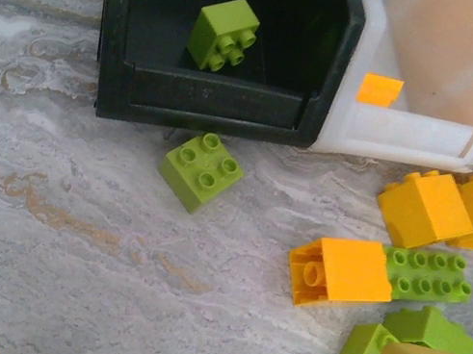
Compare the depth of the white rectangular plastic bin at (423, 38) and the orange-yellow brick at (333, 269); which is closer to the camera? Tell me briefly.
Answer:
It's the orange-yellow brick.
How wide is the orange-yellow brick at (333, 269), for grasping purposes? No need to be exact. Tell me briefly.
Answer:
0.03 meters
